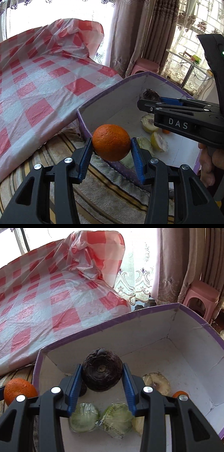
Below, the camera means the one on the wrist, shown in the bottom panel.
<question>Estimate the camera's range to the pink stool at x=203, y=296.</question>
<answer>701 millimetres</answer>
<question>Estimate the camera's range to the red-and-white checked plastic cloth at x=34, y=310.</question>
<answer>272 millimetres</answer>
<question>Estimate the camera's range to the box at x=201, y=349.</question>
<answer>213 millimetres</answer>
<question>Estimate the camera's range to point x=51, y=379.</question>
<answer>193 millimetres</answer>
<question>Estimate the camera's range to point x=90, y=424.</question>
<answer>166 millimetres</answer>
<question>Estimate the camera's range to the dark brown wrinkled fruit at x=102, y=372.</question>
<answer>107 millimetres</answer>
